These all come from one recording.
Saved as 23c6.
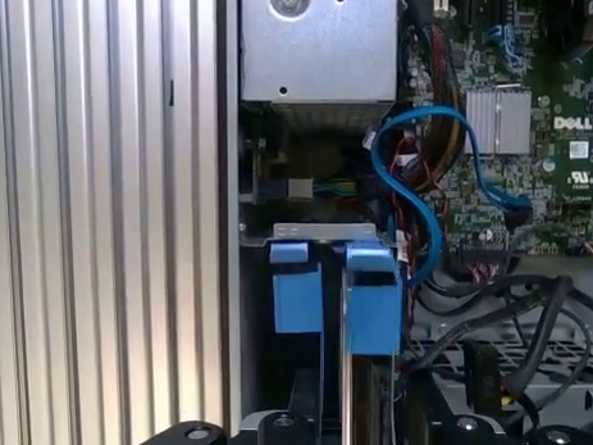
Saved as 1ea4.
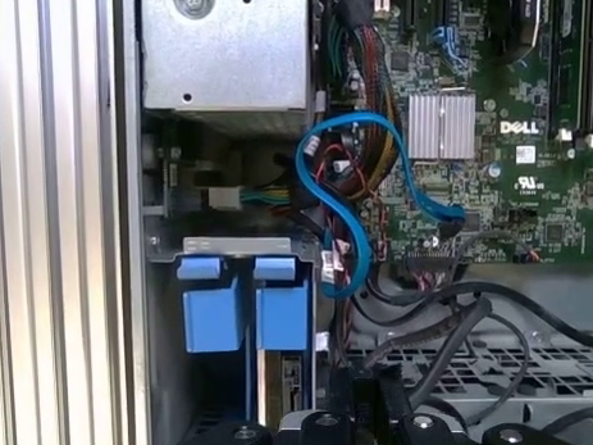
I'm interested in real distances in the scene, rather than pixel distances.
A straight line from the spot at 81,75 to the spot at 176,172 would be 17.7 cm long.
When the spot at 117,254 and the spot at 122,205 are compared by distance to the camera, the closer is the spot at 122,205.
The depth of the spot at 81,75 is 35.5 cm.
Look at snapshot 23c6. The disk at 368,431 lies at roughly 21.3 cm from the camera.
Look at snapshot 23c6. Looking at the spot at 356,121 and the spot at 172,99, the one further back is the spot at 172,99.
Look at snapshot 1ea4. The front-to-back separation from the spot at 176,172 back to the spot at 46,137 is 13.0 cm.
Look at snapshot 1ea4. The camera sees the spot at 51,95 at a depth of 35.5 cm.
